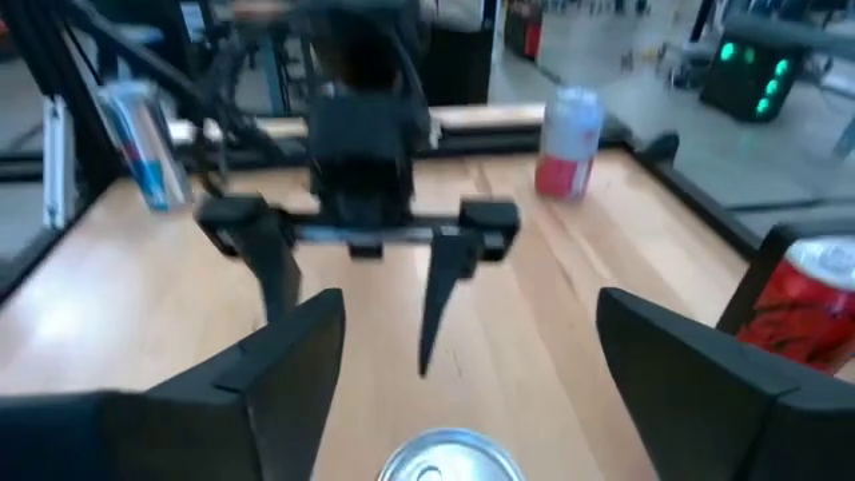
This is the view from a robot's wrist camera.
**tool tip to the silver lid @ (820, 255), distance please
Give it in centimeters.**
26

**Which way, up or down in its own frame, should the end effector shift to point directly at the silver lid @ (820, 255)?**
down

